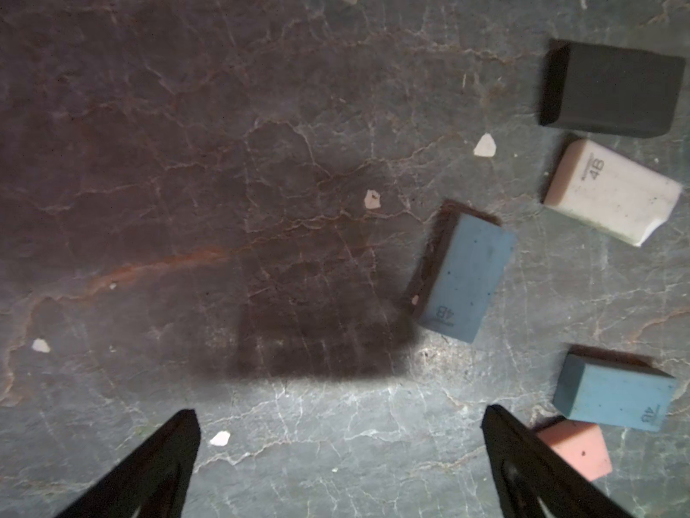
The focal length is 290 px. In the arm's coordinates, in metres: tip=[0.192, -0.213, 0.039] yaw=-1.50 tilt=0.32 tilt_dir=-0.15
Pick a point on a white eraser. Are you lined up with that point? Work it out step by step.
White eraser: pixel (606, 191)
Where the gripper would land: (335, 371)
Error right in the image ≈ 0.103 m
Error up in the image ≈ 0.070 m
Image right, in the arm's axes = (cos(yaw), sin(yaw)) = (cos(-1.50), sin(-1.50)) = (0.071, -0.997)
Image up, in the arm's axes = (-sin(yaw), cos(yaw)) = (0.997, 0.071)
Move = error right · image right + error up · image up = 0.103 · (0.071, -0.997) + 0.070 · (0.997, 0.071) = (0.077, -0.098) m
Target = tip + move = (0.192, -0.213) + (0.077, -0.098) = (0.269, -0.311) m
Length of the move = √(0.077² + (-0.098)²) = 0.125 m
Lined up (within 0.02 m)? 0.125 ≥ 0.02, so no
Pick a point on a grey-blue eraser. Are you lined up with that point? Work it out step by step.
Grey-blue eraser: pixel (474, 254)
Where the gripper would land: (335, 371)
Error right in the image ≈ 0.052 m
Error up in the image ≈ 0.047 m
Image right, in the arm's axes = (cos(yaw), sin(yaw)) = (cos(-1.50), sin(-1.50)) = (0.071, -0.997)
Image up, in the arm's axes = (-sin(yaw), cos(yaw)) = (0.997, 0.071)
Move = error right · image right + error up · image up = 0.052 · (0.071, -0.997) + 0.047 · (0.997, 0.071) = (0.051, -0.049) m
Target = tip + move = (0.192, -0.213) + (0.051, -0.049) = (0.243, -0.262) m
Length of the move = √(0.051² + (-0.049)²) = 0.071 m
Lined up (within 0.02 m)? 0.071 ≥ 0.02, so no
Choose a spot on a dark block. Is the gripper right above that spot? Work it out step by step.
Dark block: pixel (612, 90)
Where the gripper would land: (335, 371)
Error right in the image ≈ 0.100 m
Error up in the image ≈ 0.103 m
Image right, in the arm's axes = (cos(yaw), sin(yaw)) = (cos(-1.50), sin(-1.50)) = (0.071, -0.997)
Image up, in the arm's axes = (-sin(yaw), cos(yaw)) = (0.997, 0.071)
Move = error right · image right + error up · image up = 0.100 · (0.071, -0.997) + 0.103 · (0.997, 0.071) = (0.110, -0.092) m
Target = tip + move = (0.192, -0.213) + (0.110, -0.092) = (0.302, -0.305) m
Length of the move = √(0.110² + (-0.092)²) = 0.143 m
Lined up (within 0.02 m)? 0.143 ≥ 0.02, so no
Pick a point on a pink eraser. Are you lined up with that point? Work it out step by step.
Pink eraser: pixel (574, 439)
Where the gripper would land: (335, 371)
Error right in the image ≈ 0.104 m
Error up in the image ≈ -0.029 m
Image right, in the arm's axes = (cos(yaw), sin(yaw)) = (cos(-1.50), sin(-1.50)) = (0.071, -0.997)
Image up, in the arm's axes = (-sin(yaw), cos(yaw)) = (0.997, 0.071)
Move = error right · image right + error up · image up = 0.104 · (0.071, -0.997) + (-0.029) · (0.997, 0.071) = (-0.022, -0.106) m
Target = tip + move = (0.192, -0.213) + (-0.022, -0.106) = (0.170, -0.319) m
Length of the move = √((-0.022)² + (-0.106)²) = 0.108 m
Lined up (within 0.02 m)? 0.108 ≥ 0.02, so no
